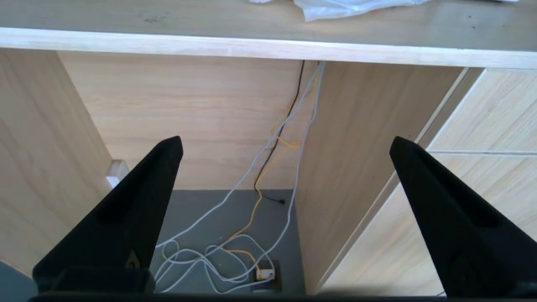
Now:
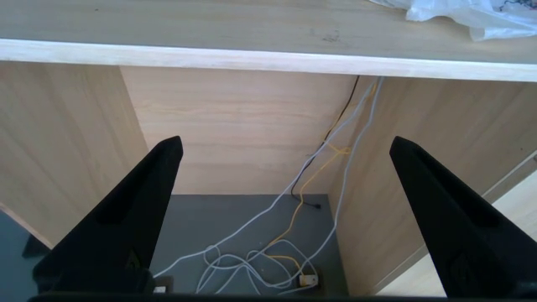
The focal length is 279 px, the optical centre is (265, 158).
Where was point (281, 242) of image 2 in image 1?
[241, 237]
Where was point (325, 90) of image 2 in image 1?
[271, 83]
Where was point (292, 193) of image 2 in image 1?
[255, 188]
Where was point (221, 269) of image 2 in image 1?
[178, 264]
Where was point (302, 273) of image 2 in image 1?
[258, 268]
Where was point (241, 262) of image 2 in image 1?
[198, 256]
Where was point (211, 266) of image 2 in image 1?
[169, 260]
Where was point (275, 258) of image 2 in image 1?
[233, 253]
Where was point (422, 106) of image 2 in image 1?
[350, 97]
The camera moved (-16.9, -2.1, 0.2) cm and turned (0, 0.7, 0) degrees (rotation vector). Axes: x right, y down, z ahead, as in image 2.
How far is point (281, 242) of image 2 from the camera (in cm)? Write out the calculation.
Same point in image 1: (241, 237)
Lens distortion: small
Without the rotation = (241, 237) rotated by (0, -0.7, 0) degrees = (238, 237)
Parallax in x = 238 - 281 = -43 px
Pixels from centre = 238 - 265 = -27 px
Depth = (focal length · move right - pixels from centre · move ahead) / parallax = (279 · (-16.9) - (-27) · 0.2) / (-43) = (-4715.1 - (-5.4)) / (-43) = -4709.7 / (-43) = 109.5 cm
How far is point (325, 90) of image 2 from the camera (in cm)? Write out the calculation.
Same point in image 1: (271, 83)
Lens distortion: small
Without the rotation = (271, 83) rotated by (0, -0.7, 0) degrees = (268, 83)
Parallax in x = 268 - 325 = -57 px
Pixels from centre = 268 - 265 = 3 px
Depth = (focal length · move right - pixels from centre · move ahead) / parallax = (279 · (-16.9) - 3 · 0.2) / (-57) = (-4715.1 - 0.6) / (-57) = -4715.7 / (-57) = 82.7 cm
